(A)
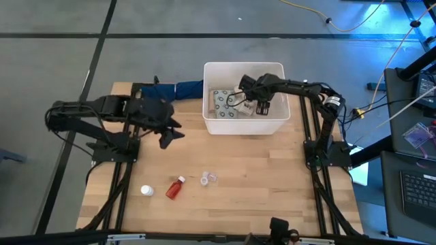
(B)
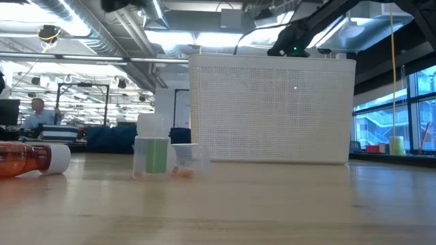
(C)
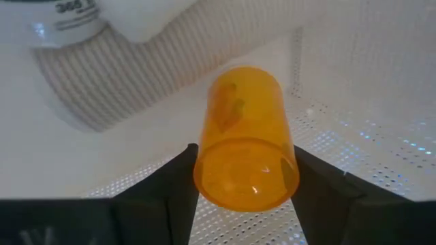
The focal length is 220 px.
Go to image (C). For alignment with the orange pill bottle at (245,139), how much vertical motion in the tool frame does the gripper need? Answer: 2.3cm up
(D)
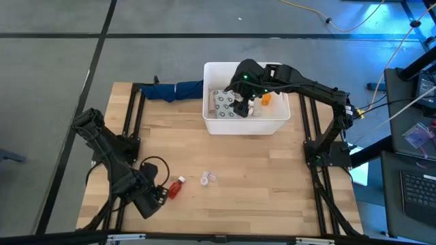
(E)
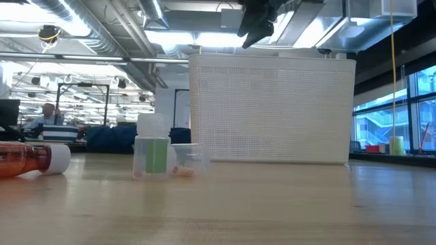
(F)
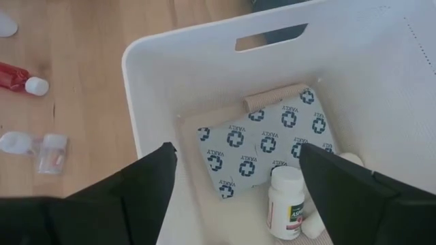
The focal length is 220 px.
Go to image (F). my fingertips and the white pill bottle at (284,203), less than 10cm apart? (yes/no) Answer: no
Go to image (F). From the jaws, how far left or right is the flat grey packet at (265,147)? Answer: 5.9cm right
